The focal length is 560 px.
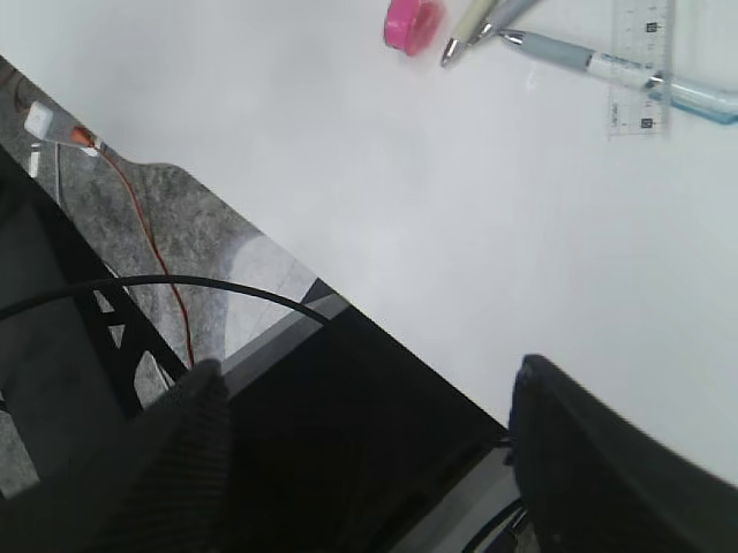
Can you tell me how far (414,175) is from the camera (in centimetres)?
35.6

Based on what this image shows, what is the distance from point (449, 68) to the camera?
348 millimetres

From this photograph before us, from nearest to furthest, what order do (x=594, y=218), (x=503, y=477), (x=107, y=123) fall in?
1. (x=594, y=218)
2. (x=107, y=123)
3. (x=503, y=477)

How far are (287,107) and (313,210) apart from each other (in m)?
0.07

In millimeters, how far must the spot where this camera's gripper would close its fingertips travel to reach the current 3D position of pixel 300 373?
582

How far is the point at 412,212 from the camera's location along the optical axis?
356 millimetres

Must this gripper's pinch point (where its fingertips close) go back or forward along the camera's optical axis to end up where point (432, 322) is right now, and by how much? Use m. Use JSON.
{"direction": "forward", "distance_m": 0.228}

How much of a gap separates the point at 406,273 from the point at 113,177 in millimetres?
1266

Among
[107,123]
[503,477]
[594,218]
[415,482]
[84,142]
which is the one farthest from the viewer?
[84,142]

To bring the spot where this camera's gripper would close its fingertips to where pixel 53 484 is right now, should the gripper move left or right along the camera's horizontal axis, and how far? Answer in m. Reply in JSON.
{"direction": "left", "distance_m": 0.040}

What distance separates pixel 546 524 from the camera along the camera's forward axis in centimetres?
10.1

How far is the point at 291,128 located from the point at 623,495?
35.3 centimetres

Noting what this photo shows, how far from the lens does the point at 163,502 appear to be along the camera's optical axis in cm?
8.6

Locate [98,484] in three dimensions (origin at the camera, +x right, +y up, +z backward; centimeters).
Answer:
(-3.5, -3.0, -7.4)

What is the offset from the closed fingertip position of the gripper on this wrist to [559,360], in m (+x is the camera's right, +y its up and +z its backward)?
(0.107, -0.034, -0.198)

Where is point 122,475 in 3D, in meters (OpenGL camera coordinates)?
(-0.033, -0.029, -0.076)

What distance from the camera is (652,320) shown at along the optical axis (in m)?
0.30

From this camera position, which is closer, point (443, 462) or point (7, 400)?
point (7, 400)

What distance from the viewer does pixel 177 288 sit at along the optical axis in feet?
4.57

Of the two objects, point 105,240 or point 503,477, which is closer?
point 503,477

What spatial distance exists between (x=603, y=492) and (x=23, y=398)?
0.55m

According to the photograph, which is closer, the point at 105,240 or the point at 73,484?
the point at 73,484

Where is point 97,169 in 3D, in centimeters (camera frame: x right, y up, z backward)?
(-69.2, 21.5, -144.0)

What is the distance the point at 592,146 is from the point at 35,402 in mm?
487

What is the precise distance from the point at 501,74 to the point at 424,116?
0.168ft

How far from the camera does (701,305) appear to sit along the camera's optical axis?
11.49 inches

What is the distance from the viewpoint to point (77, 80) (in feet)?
1.58
